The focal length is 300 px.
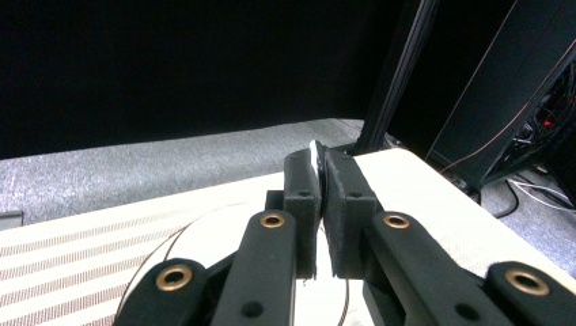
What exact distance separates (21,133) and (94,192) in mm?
317

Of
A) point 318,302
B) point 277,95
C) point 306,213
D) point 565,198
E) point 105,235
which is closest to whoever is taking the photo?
point 306,213

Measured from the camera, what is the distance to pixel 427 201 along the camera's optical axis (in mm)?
374

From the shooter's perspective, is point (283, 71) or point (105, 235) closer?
point (105, 235)

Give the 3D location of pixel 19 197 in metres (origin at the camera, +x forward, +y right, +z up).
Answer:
(1.050, -0.959, -0.126)

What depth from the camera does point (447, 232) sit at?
1.101 feet

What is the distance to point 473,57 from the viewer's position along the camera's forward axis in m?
1.008

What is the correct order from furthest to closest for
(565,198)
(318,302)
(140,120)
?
(565,198), (140,120), (318,302)

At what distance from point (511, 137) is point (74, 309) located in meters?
1.392

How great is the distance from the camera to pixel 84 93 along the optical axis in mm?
886

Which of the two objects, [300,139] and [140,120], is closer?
[140,120]

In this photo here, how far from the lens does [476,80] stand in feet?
3.639

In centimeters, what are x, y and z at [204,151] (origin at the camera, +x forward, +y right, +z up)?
(141.5, -39.8, 5.3)

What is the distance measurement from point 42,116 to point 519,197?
2.052m

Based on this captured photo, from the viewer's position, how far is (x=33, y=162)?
119.2cm

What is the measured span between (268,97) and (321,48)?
27.9 centimetres

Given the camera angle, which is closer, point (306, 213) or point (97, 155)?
point (306, 213)

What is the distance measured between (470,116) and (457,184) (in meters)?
0.409

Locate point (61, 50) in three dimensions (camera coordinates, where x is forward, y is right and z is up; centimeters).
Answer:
(79.6, -61.3, 30.3)

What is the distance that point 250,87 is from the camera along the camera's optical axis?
3.687ft

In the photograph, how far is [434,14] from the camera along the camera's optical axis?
1051 mm

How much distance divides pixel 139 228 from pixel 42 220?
1.004 meters

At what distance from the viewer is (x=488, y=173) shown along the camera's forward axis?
4.363ft
